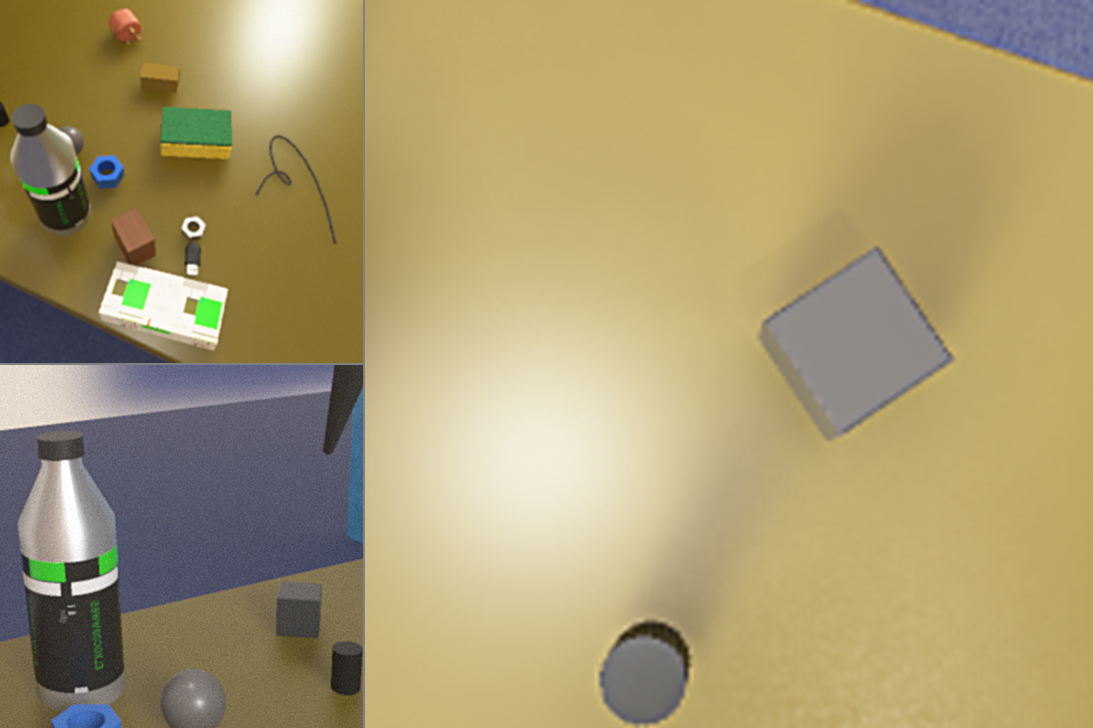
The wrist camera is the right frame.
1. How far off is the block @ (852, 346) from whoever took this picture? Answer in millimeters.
270 millimeters from the camera.
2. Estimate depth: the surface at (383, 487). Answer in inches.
Approximately 11.7 inches.
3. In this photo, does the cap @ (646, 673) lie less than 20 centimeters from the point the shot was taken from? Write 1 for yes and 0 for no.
0
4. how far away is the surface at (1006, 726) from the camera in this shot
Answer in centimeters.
The surface at (1006, 726) sits about 29.3 centimeters away.
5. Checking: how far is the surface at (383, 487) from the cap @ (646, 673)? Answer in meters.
Looks like 0.092 meters.
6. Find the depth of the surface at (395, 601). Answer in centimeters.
Estimated at 29.5 centimeters.
